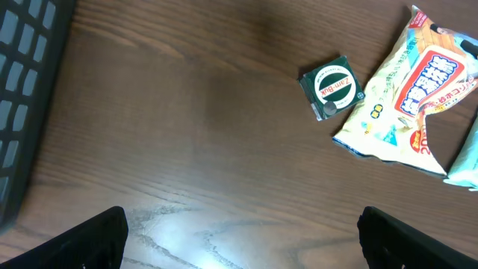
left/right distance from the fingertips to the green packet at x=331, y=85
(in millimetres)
Compared with the fingertips, the green packet at x=331, y=85 sits off to the side by 114 millimetres right.
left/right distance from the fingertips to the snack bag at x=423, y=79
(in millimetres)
Compared with the fingertips, the snack bag at x=423, y=79 sits off to the side by 217 millimetres right.
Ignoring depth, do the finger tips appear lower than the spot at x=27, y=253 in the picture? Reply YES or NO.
NO.
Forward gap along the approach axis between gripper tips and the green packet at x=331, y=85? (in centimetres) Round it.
The axial distance from the jaws to the green packet at x=331, y=85 is 23 centimetres.
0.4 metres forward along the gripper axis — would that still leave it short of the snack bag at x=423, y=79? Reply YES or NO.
NO
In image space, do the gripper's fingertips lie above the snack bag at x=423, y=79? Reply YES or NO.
NO.
